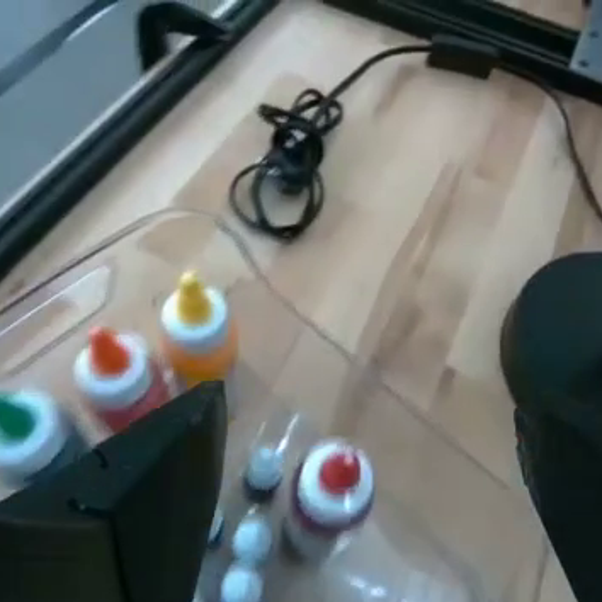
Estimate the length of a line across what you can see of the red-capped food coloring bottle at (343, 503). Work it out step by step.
Physical size ≈ 2.9 cm
Opposite edges: (294, 493), (370, 509)
Size in pixels = sqrt((370 - 294)^2 + (509 - 493)^2) = 78 px
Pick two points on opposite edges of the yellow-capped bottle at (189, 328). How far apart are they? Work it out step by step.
Physical size ≈ 3.0 cm
Opposite edges: (163, 335), (232, 318)
Size in pixels = sqrt((232 - 163)^2 + (335 - 318)^2) = 71 px
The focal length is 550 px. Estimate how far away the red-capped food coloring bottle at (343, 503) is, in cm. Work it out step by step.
Depth = focal length * physical size / size in pixels = 550 * 2.9 / 78 = 20.4 cm
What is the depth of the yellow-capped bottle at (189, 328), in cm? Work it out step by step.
Depth = focal length * physical size / size in pixels = 550 * 3.0 / 71 = 23.2 cm
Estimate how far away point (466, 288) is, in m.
0.380
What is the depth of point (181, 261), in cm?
36.7
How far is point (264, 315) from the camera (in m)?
0.352
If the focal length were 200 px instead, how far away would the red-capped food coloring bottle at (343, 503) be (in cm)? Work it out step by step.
Depth = focal length * physical size / size in pixels = 200 * 2.9 / 78 = 7.4 cm
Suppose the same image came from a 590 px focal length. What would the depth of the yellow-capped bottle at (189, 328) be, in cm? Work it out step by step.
Depth = focal length * physical size / size in pixels = 590 * 3.0 / 71 = 24.9 cm
